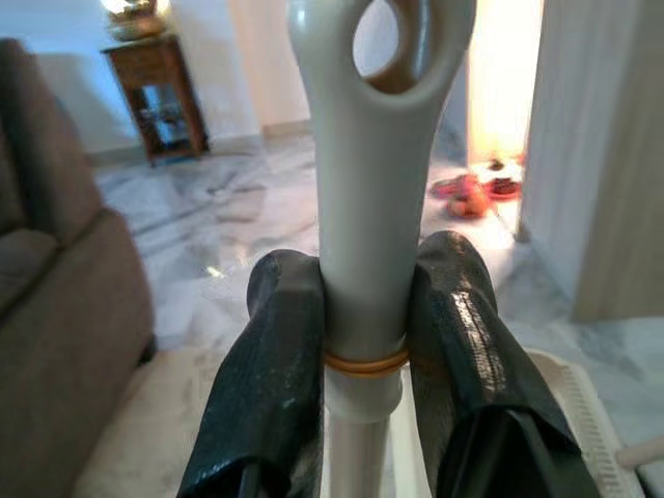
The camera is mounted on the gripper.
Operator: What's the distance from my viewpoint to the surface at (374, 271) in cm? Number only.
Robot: 7.9
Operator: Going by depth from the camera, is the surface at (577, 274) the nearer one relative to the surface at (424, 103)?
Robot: no
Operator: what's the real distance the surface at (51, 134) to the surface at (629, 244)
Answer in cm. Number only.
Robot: 124.1
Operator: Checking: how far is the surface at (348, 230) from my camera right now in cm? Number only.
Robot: 7.8
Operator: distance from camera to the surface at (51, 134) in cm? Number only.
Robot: 84.3
